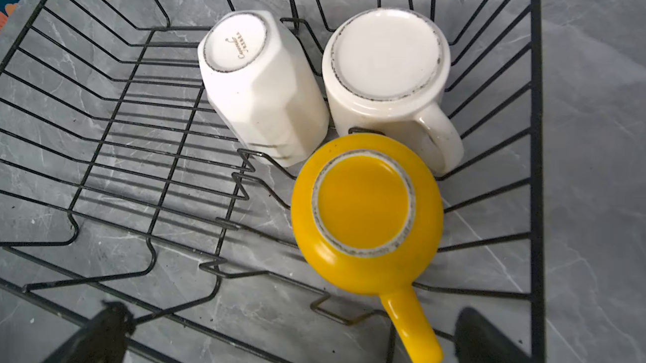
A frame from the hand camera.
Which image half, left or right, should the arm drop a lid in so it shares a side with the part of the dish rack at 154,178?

left

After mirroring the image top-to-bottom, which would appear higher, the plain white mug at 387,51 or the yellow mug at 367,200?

the yellow mug

